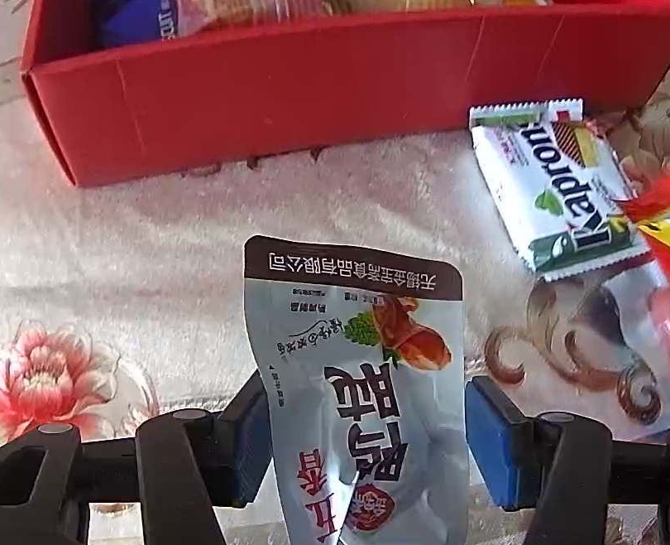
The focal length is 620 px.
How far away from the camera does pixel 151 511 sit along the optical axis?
0.246 ft

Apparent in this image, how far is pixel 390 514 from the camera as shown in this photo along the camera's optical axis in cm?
13.8

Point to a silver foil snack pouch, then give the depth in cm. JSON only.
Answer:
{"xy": [364, 401], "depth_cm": 14.8}

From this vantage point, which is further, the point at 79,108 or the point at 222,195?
the point at 222,195

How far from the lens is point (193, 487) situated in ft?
0.267

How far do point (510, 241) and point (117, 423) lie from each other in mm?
168

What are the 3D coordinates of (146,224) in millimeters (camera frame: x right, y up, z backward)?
(-76, 19, -242)

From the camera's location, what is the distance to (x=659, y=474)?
0.087 metres

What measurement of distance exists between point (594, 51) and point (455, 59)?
2.67 inches

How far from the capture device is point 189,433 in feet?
0.347

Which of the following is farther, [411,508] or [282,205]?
[282,205]

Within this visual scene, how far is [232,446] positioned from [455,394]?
2.68 inches

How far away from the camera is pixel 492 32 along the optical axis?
0.721 ft

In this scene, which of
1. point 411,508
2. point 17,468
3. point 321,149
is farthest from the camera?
point 321,149

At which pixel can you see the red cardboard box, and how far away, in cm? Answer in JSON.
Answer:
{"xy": [347, 103], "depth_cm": 24.0}

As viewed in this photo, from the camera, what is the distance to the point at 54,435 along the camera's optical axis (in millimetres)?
93

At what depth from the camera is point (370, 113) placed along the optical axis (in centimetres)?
24.9

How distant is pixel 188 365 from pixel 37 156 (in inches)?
4.90

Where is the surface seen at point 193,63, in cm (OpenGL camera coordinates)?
(-5.0, 7.2, -20.4)
